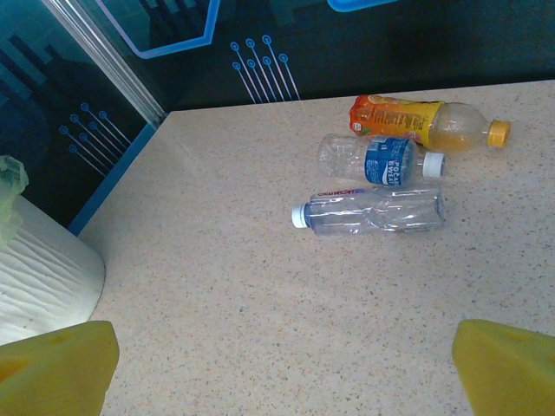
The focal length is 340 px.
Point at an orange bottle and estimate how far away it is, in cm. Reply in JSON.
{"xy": [416, 120], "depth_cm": 44.2}
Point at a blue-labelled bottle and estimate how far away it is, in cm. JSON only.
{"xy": [377, 160], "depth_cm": 42.6}
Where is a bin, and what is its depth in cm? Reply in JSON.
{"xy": [38, 278], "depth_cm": 46.7}
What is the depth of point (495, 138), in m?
0.401
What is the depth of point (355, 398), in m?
0.331
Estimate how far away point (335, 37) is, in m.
0.552
